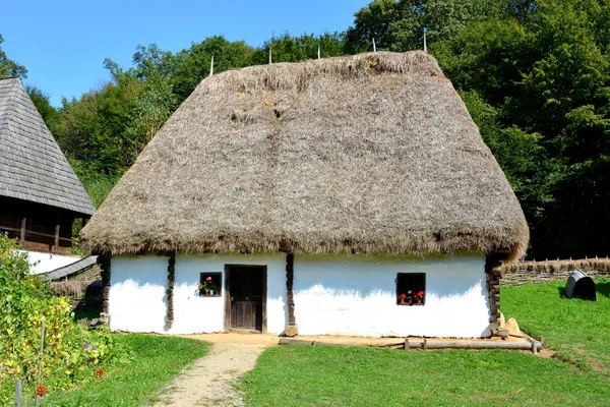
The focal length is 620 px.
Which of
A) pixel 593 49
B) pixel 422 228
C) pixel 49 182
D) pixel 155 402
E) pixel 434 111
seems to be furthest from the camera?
pixel 593 49

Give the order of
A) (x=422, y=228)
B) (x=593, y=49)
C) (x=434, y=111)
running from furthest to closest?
(x=593, y=49)
(x=434, y=111)
(x=422, y=228)

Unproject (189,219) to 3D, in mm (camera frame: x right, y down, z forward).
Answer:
(-2834, 387, 15195)

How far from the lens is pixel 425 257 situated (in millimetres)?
14359

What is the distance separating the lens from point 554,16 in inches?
1130

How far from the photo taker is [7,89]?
22750 millimetres

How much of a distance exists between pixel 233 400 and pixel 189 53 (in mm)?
43706

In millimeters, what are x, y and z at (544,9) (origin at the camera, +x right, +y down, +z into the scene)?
(11841, -9578, 30594)

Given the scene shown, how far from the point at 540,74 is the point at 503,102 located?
358cm

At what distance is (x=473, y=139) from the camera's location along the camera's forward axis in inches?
612

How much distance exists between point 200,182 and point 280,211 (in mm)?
2541

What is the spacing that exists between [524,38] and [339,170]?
61.6ft

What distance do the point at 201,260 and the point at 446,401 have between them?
8087mm

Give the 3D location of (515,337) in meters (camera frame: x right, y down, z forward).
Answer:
(4.80, 3.04, 14.08)

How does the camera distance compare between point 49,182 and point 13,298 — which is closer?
point 13,298

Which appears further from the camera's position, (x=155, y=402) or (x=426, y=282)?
(x=426, y=282)

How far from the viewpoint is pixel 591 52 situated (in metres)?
26.9

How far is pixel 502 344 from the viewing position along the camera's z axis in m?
12.9

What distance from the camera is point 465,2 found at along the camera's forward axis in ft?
129

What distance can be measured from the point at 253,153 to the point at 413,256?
5.13 m

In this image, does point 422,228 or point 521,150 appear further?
point 521,150

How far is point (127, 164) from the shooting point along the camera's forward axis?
38.1 meters

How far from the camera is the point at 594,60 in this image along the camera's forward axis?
26922mm
